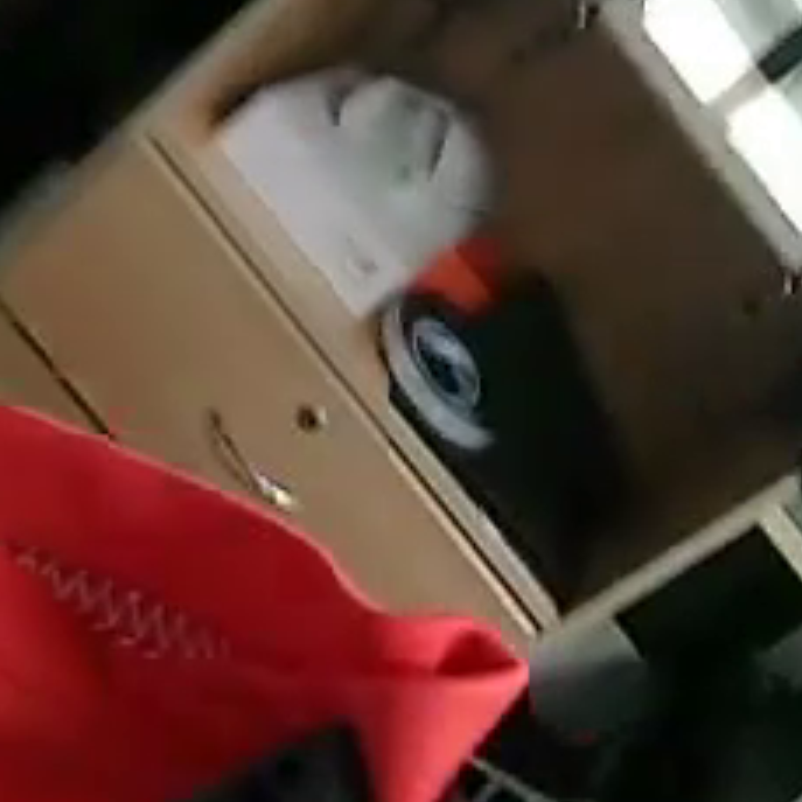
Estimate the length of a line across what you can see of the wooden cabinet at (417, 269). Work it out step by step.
True size: about 53.5 cm
Edge pixels: (218, 39), (677, 568)
Size in the image = sqrt((677 - 218)^2 + (568 - 39)^2) = 700 px
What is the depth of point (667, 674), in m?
1.961
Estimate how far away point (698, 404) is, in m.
1.346
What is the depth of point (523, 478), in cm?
131.1
